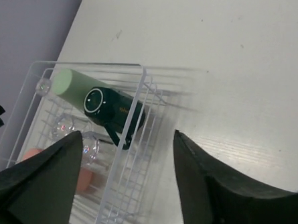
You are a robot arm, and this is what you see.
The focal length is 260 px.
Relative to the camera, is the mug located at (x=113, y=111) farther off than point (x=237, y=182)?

yes

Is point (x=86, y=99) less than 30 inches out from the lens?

yes

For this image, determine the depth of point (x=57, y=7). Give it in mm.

It's roughly 865 millimeters from the lens.

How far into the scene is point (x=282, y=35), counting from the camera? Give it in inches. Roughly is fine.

Roughly 18 inches.

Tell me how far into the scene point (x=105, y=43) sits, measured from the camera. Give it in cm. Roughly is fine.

Around 74 centimeters.

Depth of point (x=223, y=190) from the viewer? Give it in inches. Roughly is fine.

Looks like 3 inches.

